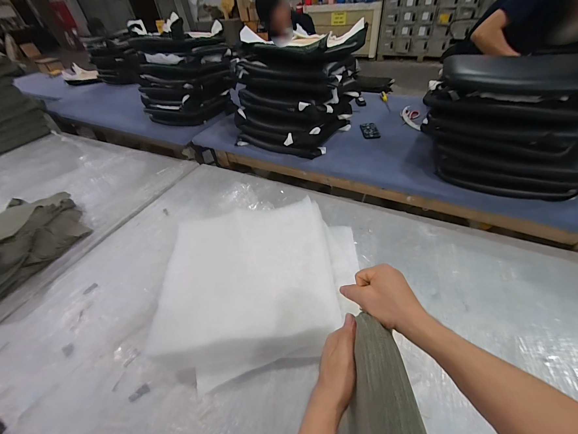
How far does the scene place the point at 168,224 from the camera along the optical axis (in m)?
1.157

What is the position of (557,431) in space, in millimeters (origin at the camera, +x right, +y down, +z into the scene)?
(245, 195, 232)

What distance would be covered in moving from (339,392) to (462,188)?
972 millimetres

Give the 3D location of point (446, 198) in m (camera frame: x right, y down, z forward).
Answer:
(0.646, -0.077, 1.046)

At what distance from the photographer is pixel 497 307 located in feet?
2.561

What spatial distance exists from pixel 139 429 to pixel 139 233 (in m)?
0.731

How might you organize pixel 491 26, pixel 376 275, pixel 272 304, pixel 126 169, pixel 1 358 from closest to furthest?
pixel 376 275
pixel 272 304
pixel 1 358
pixel 491 26
pixel 126 169

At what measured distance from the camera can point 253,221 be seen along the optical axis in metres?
0.945

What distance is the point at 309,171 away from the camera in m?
1.277

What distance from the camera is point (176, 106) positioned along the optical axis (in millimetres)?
1523

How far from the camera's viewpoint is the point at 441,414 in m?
0.595

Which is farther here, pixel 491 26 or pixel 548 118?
pixel 491 26

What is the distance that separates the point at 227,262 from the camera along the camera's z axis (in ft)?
2.668

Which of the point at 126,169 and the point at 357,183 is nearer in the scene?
the point at 357,183

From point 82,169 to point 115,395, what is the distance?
4.792 feet

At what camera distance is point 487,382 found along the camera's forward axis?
0.915ft

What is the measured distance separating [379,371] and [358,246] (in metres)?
0.698

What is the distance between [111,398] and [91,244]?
2.247 feet

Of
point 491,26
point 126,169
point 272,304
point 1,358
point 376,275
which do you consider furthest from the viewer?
point 126,169

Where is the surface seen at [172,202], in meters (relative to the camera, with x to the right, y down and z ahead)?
(-0.588, -0.075, 1.287)

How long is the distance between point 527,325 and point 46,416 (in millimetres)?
1346

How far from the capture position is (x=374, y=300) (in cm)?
36.8

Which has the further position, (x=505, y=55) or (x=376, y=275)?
(x=505, y=55)
